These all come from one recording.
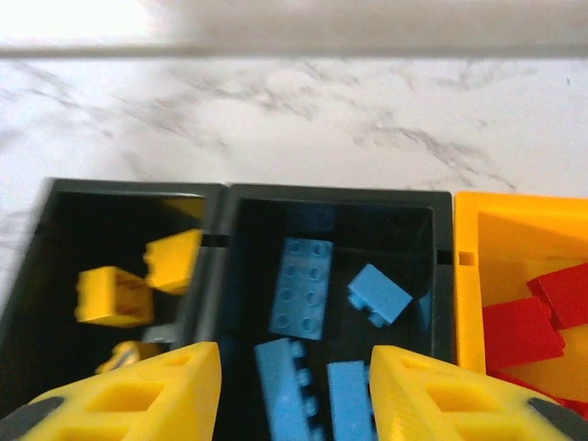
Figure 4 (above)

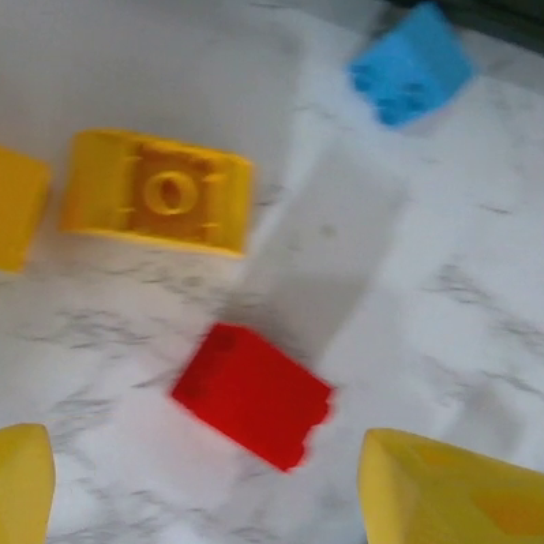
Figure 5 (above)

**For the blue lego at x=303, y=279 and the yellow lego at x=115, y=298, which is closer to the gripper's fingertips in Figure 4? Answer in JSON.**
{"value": "blue lego"}

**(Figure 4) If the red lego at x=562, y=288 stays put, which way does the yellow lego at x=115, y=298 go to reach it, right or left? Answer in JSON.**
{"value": "right"}

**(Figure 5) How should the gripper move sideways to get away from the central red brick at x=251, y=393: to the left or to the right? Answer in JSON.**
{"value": "left"}

